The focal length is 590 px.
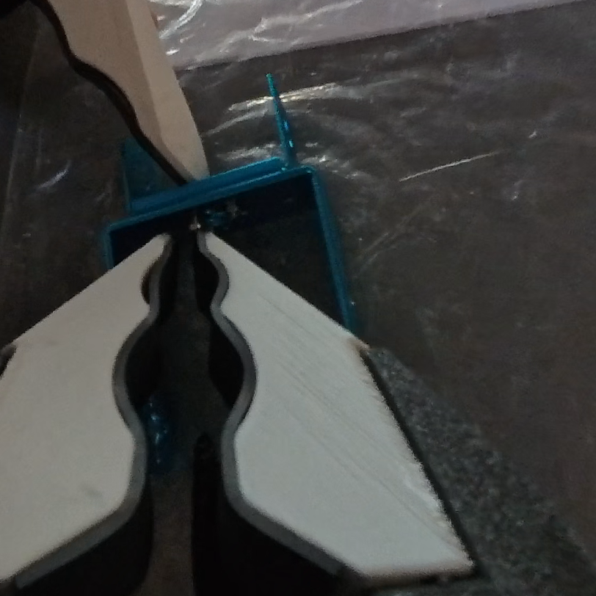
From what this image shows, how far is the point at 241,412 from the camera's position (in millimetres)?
87

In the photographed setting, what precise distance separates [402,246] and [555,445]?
0.057m

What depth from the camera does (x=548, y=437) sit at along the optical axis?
0.474 ft

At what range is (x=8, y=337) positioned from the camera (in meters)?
0.174

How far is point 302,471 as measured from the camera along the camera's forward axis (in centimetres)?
7.6

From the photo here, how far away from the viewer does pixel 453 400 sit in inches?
5.88

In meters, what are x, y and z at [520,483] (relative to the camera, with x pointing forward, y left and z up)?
(0.080, -0.026, -0.023)

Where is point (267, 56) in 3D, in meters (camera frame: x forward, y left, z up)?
(0.176, 0.011, 0.071)

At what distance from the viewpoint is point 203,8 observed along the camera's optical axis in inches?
7.20

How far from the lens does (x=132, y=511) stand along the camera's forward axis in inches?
2.67

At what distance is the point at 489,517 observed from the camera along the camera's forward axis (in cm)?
7.4

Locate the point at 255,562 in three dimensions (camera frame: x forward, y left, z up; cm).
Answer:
(7.2, 0.6, -3.3)

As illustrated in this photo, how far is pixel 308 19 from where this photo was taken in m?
0.176
